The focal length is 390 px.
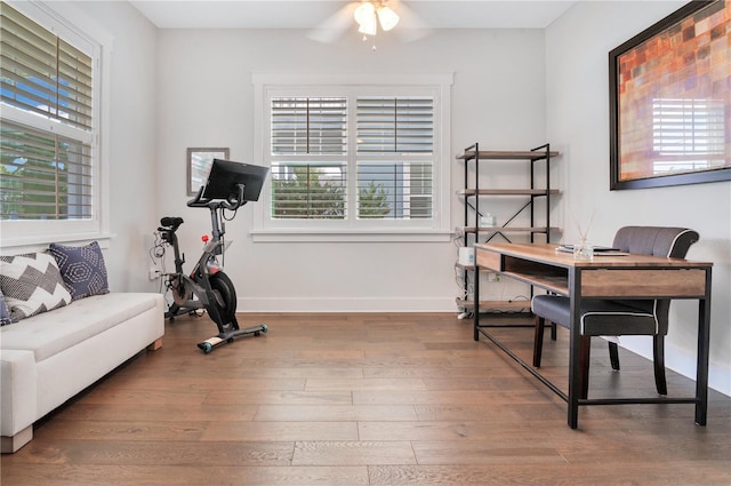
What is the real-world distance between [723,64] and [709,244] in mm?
1005

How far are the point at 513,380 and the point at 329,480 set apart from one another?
140 centimetres

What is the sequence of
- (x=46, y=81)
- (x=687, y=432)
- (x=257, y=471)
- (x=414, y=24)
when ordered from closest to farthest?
(x=257, y=471), (x=687, y=432), (x=46, y=81), (x=414, y=24)

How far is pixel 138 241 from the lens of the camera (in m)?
3.78

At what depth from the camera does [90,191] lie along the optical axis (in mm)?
3148

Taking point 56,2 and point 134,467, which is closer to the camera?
point 134,467

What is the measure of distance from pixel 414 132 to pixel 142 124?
2.70 m

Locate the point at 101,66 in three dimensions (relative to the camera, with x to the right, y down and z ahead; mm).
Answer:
(-2147, -1428, 3188)

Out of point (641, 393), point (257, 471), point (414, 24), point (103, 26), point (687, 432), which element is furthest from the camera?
point (414, 24)

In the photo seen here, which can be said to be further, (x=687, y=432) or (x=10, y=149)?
(x=10, y=149)

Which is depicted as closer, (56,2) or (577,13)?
(56,2)

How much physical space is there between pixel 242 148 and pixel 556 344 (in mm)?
3470

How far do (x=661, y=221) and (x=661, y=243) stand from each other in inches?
24.7

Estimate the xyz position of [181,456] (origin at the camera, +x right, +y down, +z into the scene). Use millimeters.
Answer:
(-768, 889, 1634)

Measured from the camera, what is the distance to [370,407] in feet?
6.77

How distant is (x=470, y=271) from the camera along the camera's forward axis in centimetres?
407

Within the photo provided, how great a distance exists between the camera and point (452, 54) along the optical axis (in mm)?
4105

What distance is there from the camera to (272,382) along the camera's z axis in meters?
2.38

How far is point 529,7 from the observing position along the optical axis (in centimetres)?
369

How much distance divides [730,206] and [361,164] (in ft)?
9.56

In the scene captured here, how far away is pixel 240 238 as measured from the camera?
13.5 ft

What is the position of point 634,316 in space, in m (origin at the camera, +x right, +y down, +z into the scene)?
(1.35, 0.37, 1.98)

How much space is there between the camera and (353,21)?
389 centimetres
